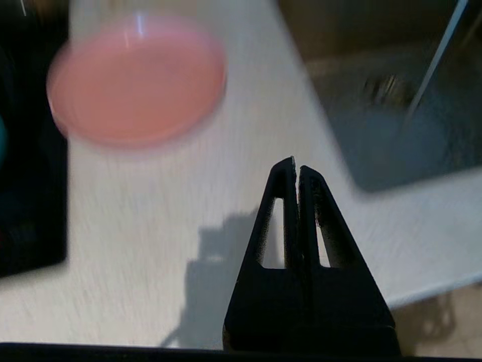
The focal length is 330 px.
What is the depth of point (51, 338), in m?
0.265
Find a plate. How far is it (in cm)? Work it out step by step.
Pixel: (136, 80)
Edges: (53, 116), (223, 49)
Size in the image = √((223 - 53)² + (116 - 49)²) = 183 px
Physical size ≈ 20.8 cm
Depth = focal length · physical size / size in the image = 330 · 20.8 / 183 = 37.5 cm
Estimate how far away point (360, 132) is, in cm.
62.6
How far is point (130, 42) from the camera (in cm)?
42.4
